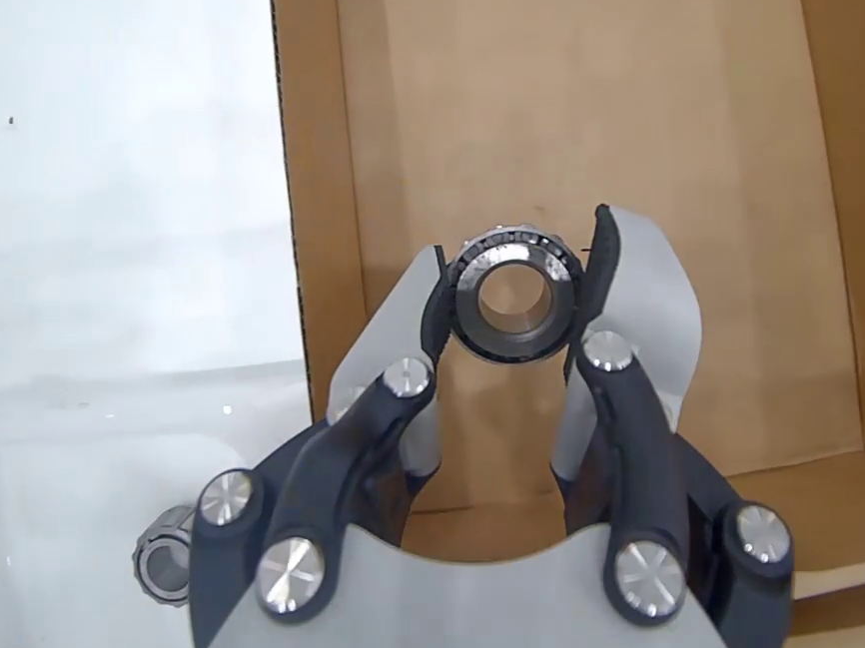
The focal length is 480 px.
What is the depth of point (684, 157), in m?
0.197
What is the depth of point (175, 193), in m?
0.208
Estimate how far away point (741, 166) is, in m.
0.196
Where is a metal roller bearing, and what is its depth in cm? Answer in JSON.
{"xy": [527, 334], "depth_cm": 12.1}
